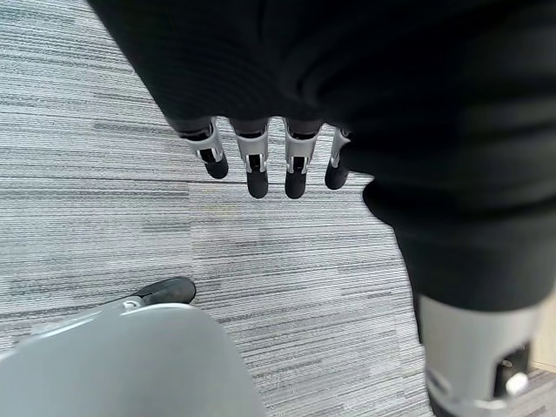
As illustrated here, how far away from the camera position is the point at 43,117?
500 mm

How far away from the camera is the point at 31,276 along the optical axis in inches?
18.13

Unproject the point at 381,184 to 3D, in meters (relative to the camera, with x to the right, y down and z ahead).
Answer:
(0.024, -0.006, 0.062)

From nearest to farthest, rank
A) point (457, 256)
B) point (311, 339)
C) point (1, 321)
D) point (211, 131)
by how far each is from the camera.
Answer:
point (457, 256)
point (211, 131)
point (1, 321)
point (311, 339)

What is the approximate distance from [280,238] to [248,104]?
0.53 metres

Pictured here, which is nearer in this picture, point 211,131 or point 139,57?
point 139,57

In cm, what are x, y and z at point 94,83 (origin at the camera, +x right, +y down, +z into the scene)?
(-34.3, -23.4, 53.2)

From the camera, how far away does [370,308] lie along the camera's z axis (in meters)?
0.65

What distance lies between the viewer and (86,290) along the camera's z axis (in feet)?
1.57

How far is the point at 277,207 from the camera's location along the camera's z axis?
603 mm

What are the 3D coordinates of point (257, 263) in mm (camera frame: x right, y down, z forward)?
(-45, 117, 574)

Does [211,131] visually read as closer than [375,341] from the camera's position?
Yes

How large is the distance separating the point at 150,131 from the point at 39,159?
0.616 ft

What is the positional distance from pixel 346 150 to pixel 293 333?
0.59 metres

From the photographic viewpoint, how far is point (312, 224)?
0.63 metres

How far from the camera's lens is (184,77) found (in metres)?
0.07

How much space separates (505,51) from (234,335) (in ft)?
1.93

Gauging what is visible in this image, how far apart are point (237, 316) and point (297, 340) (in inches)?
5.81

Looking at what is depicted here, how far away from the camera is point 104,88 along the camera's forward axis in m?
0.54

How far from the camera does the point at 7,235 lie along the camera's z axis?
45.8 centimetres

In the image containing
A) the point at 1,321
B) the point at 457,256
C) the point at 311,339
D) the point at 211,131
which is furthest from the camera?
the point at 311,339

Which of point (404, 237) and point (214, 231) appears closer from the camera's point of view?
point (404, 237)

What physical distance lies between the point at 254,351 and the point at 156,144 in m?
0.46
